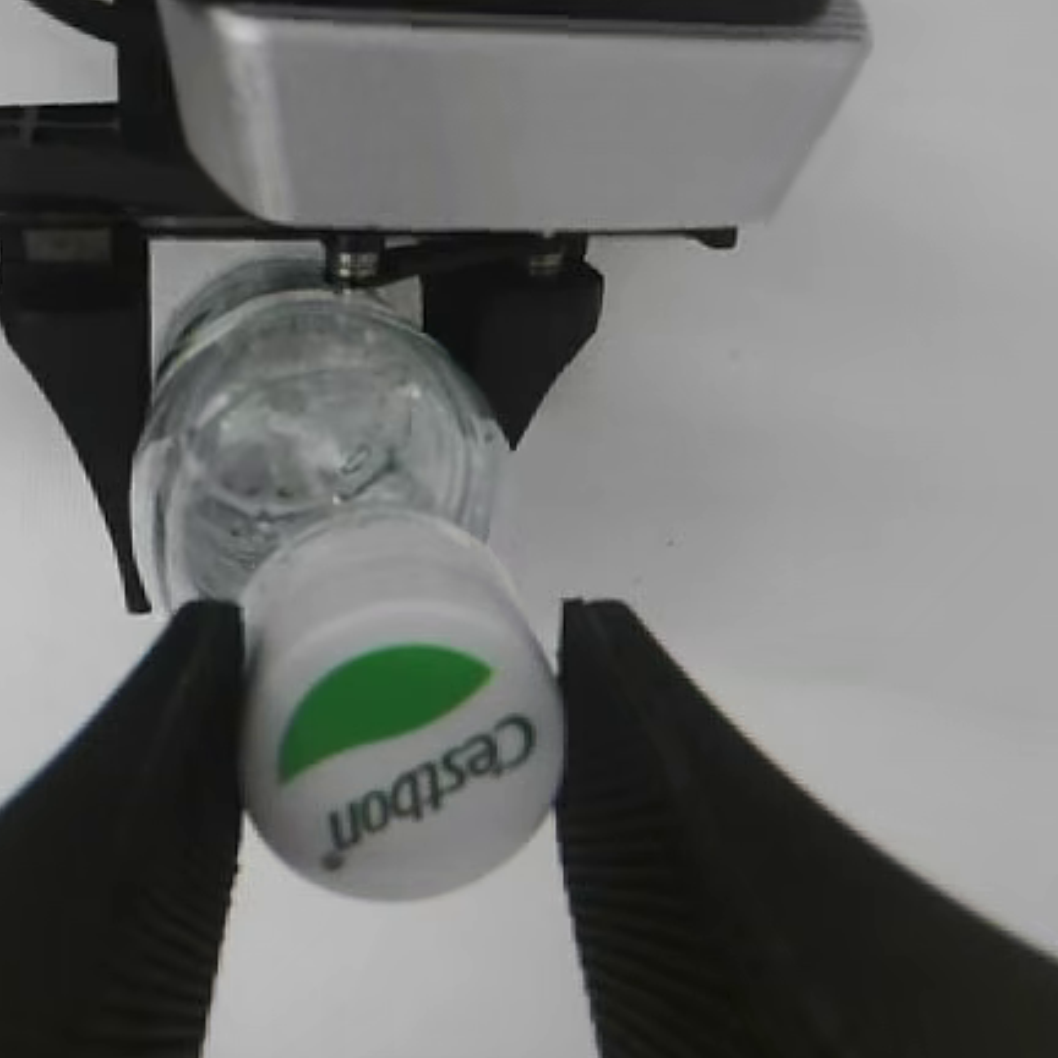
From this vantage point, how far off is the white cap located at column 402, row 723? 4.4 inches
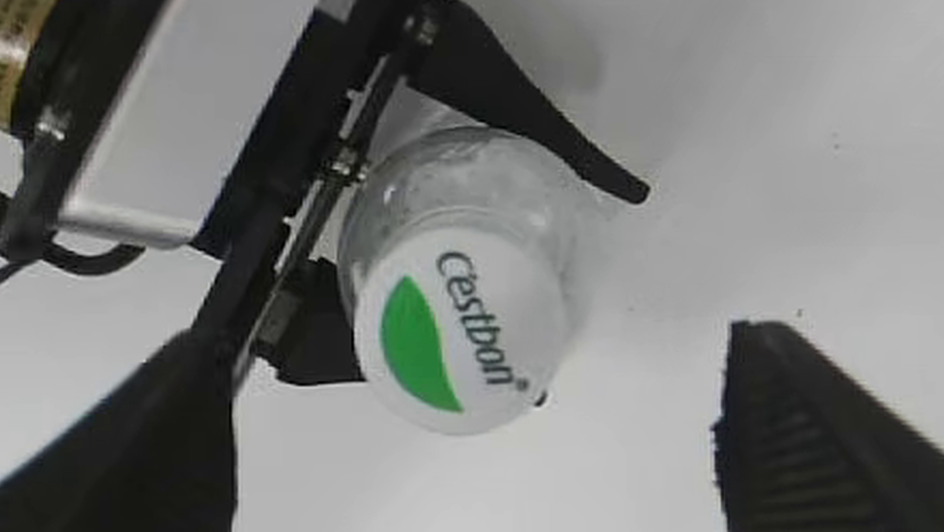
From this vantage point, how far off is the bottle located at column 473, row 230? 6.3 inches
